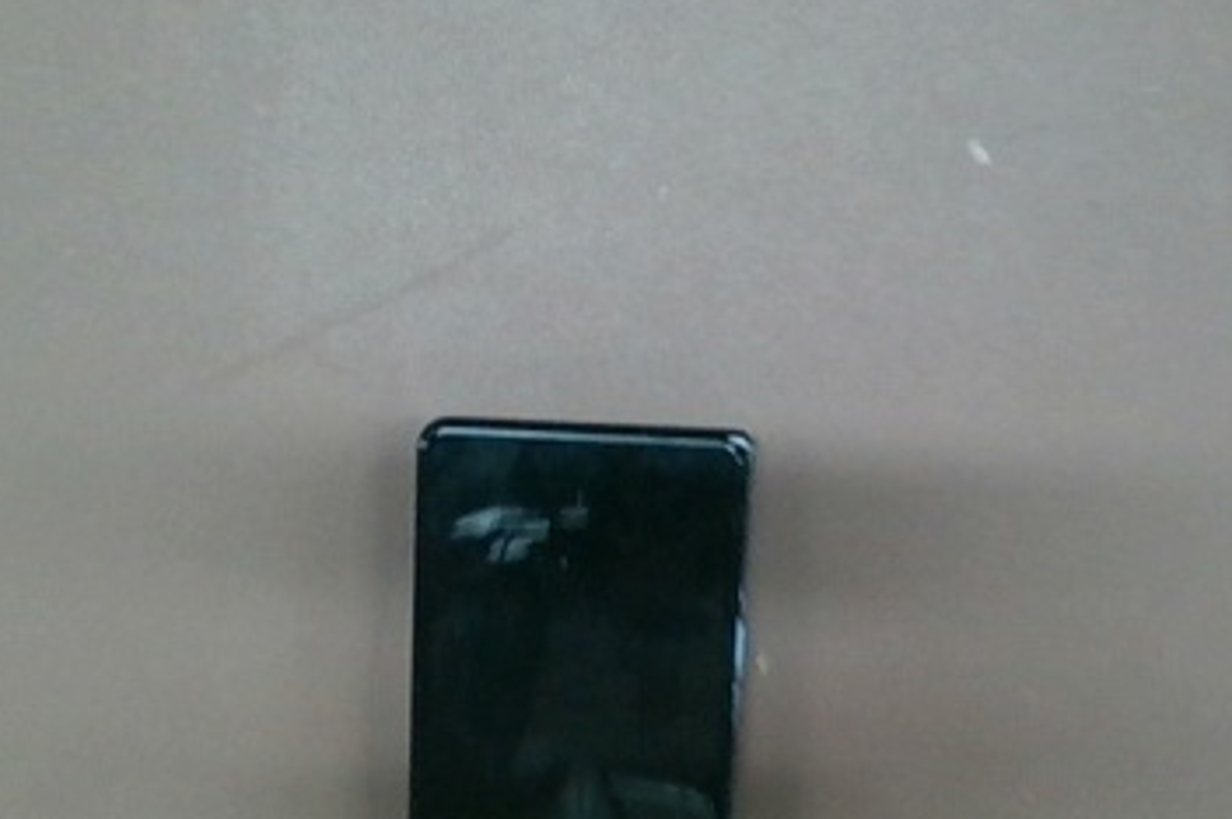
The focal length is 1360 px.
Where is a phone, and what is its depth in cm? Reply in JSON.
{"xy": [582, 628], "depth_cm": 28.7}
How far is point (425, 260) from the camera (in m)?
0.29
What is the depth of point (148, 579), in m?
0.30
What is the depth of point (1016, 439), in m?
0.29
